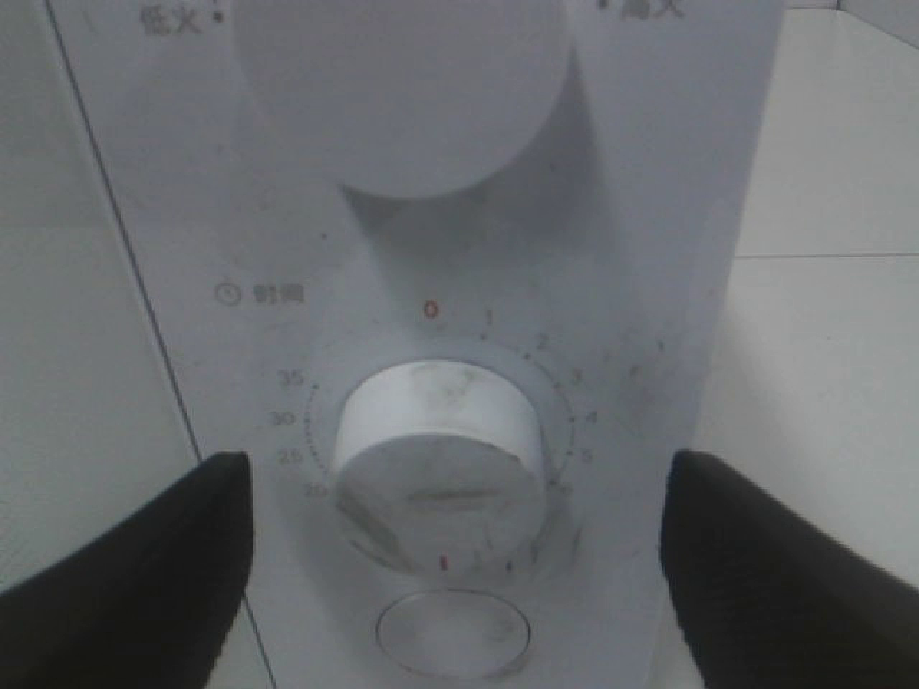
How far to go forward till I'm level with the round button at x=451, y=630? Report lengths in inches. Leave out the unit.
1.2
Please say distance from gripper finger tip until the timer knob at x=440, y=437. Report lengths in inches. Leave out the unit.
0.6
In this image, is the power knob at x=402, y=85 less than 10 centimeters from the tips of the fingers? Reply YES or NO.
YES.
